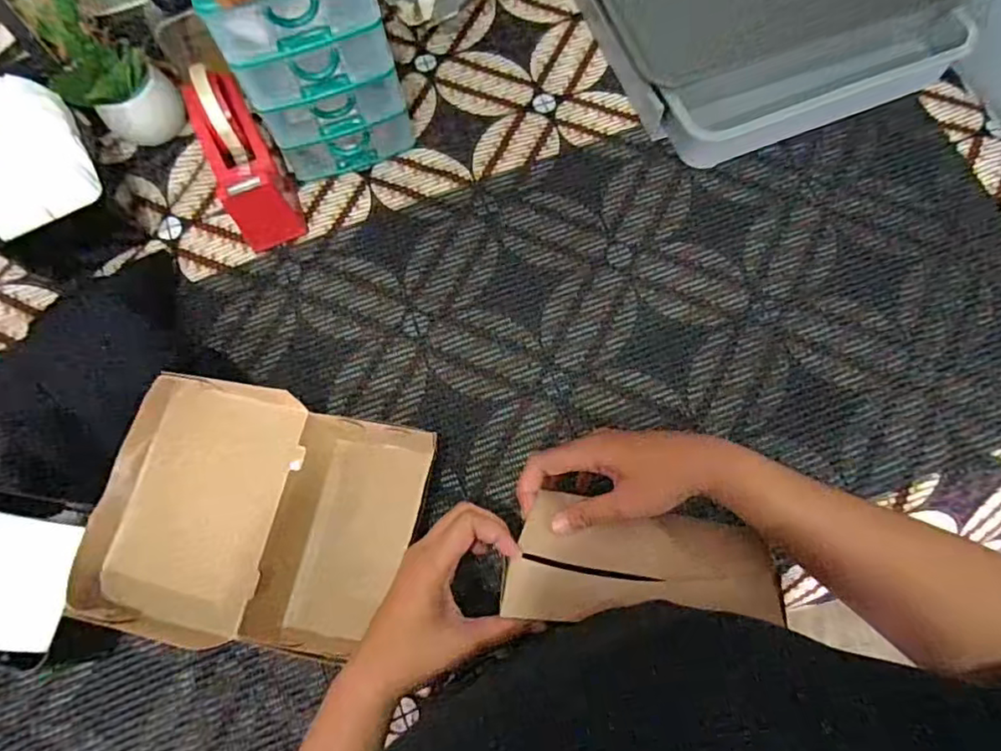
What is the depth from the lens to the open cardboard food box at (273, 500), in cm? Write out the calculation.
Opposite edges: (106, 484), (399, 568)
Actual size parallel to the image plane ≈ 24.1 cm
Size in the image = √((399 - 106)² + (568 - 484)²) = 305 px
Focal length ≈ 590 px
Depth = focal length · actual size / size in the image = 590 · 24.1 / 305 = 46.6 cm
